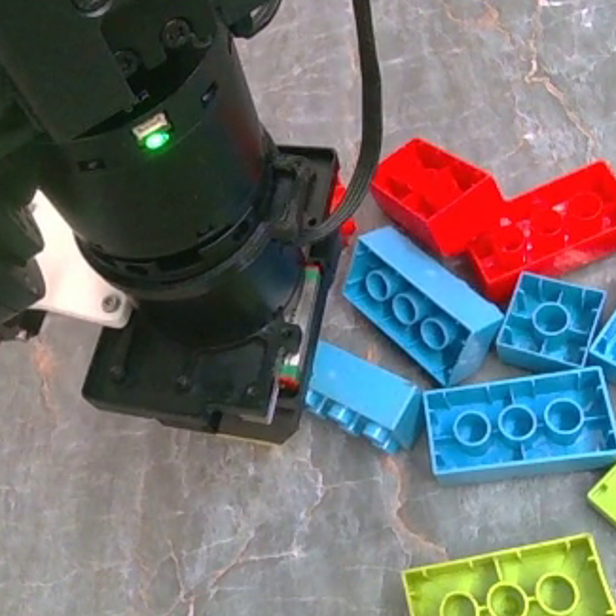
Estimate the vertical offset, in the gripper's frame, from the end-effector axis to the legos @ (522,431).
down: 9.5 centimetres
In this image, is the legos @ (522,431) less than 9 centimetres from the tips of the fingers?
no
